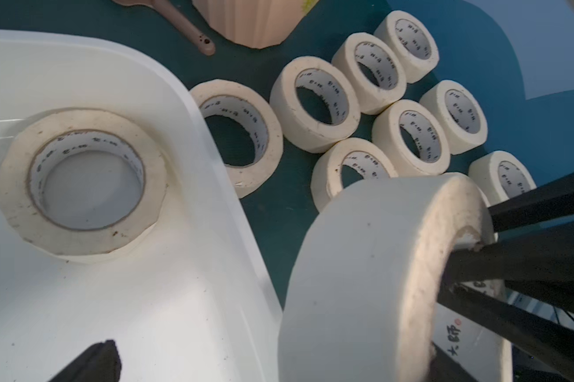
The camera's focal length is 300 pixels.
Input: To approach the cream-beige masking-tape roll located at column 363, row 53 from the side away from the art tape roll located at column 70, row 132, do I come in from the left or right, in the camera view?
A) left
B) right
Output: B
Input: The cream-beige masking-tape roll located at column 363, row 53 is not as close as the art tape roll located at column 70, row 132 to which side edge of the photo, left or right?
A) left
B) right
Output: A
Input: Does the art tape roll located at column 70, row 132 fall short of being as far from the camera as the cream-beige masking-tape roll located at column 363, row 53?
A) no
B) yes
Output: B
